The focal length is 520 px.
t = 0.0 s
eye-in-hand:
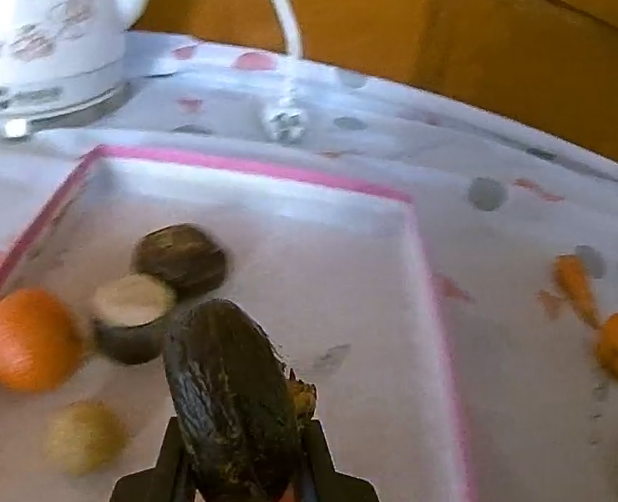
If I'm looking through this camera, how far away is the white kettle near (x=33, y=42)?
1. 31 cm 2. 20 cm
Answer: 1
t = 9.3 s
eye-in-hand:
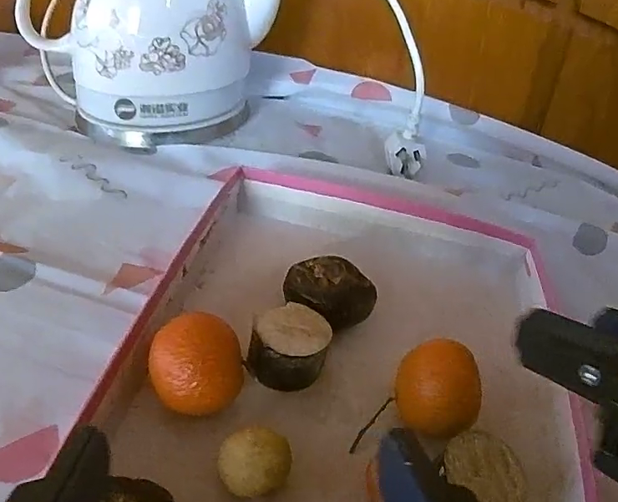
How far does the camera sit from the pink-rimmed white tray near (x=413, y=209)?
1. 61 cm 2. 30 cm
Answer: 2
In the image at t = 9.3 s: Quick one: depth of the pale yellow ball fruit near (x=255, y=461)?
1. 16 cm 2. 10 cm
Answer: 1
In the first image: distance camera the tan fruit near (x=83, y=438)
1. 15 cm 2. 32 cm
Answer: 1
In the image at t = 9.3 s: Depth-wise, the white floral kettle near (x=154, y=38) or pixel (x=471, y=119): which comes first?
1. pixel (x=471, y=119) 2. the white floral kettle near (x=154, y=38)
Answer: 2
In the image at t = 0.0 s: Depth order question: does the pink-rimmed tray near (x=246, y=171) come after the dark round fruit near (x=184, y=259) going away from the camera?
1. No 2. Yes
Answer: 2
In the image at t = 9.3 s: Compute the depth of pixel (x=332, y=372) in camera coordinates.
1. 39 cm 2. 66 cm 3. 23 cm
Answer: 3
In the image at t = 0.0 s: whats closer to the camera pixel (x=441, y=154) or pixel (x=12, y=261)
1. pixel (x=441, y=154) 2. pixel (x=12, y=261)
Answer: 2
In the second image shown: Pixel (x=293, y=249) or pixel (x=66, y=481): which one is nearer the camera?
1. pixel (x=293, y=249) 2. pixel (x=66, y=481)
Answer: 2
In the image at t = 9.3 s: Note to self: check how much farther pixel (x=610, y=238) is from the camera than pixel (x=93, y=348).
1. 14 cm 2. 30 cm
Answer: 1
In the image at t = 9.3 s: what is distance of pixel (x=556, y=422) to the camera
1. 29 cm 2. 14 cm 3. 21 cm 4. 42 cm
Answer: 3
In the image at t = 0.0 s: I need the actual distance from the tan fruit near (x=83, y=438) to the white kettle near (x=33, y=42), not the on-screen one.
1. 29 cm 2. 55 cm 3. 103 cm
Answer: 1
